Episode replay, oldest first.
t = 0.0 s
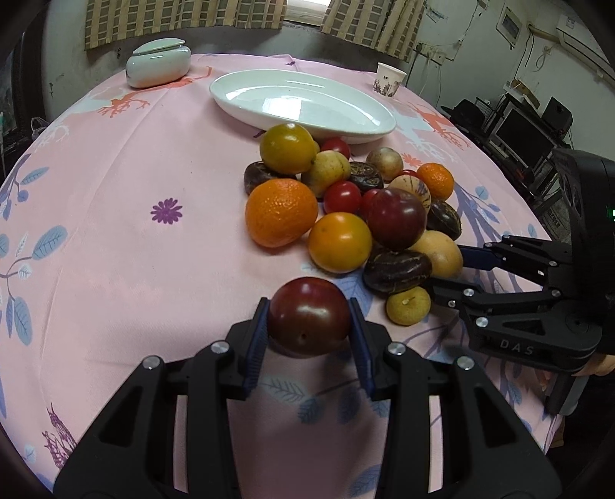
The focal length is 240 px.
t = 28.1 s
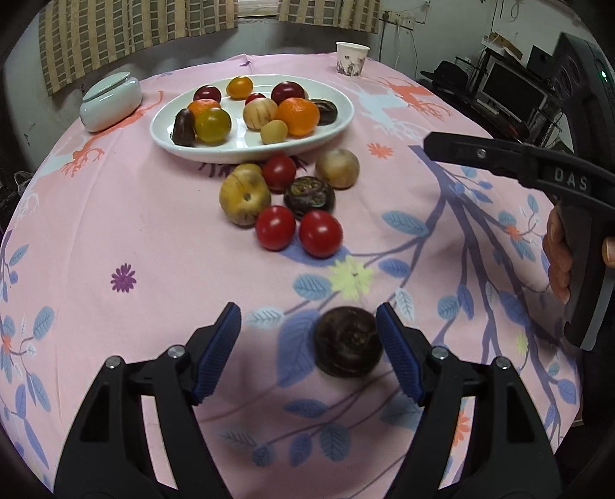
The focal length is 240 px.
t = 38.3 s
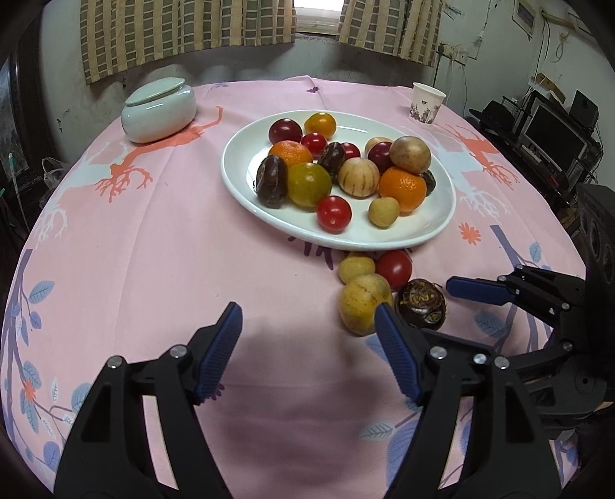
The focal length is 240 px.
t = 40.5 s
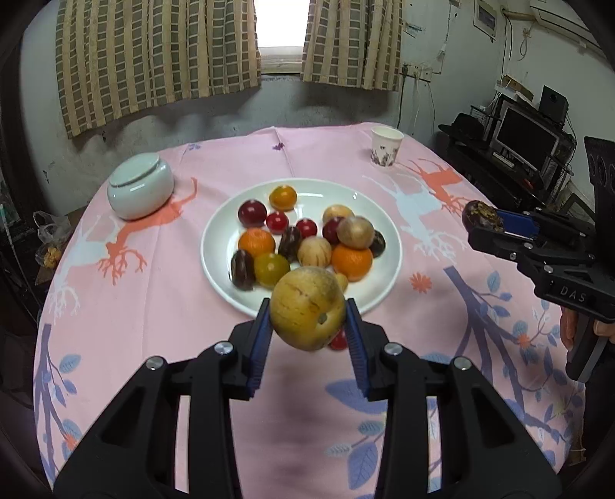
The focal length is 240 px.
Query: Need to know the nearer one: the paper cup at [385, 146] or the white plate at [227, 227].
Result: The white plate.
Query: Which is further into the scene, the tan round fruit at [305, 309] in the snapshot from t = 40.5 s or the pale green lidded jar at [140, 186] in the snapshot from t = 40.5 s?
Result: The pale green lidded jar.
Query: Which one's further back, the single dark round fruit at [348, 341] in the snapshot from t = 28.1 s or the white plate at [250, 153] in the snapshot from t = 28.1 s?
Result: The white plate.
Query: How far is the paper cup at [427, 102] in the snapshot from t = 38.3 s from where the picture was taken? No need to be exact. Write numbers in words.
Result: Three hundred fifty-six millimetres.
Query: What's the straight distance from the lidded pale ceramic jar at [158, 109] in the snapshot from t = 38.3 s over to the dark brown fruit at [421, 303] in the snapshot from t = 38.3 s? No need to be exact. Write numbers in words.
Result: Four hundred four millimetres.
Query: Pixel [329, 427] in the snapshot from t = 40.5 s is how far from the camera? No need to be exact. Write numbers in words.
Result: One hundred sixty-eight millimetres.
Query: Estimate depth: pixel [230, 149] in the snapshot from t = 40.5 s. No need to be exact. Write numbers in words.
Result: Five hundred twelve millimetres.
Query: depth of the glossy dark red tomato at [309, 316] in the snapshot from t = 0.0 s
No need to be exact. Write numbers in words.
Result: Ninety-six millimetres.
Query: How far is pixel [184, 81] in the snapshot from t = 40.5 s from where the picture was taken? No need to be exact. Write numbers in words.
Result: Six hundred forty-two millimetres.
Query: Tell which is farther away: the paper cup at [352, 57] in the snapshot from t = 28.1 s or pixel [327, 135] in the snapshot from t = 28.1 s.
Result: The paper cup at [352, 57] in the snapshot from t = 28.1 s.
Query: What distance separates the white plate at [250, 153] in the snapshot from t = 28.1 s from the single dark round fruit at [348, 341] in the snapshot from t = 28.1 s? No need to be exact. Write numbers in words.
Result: One hundred fifty-seven millimetres.
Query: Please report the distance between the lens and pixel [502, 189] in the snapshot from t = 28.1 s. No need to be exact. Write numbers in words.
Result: Two hundred fifty-one millimetres.
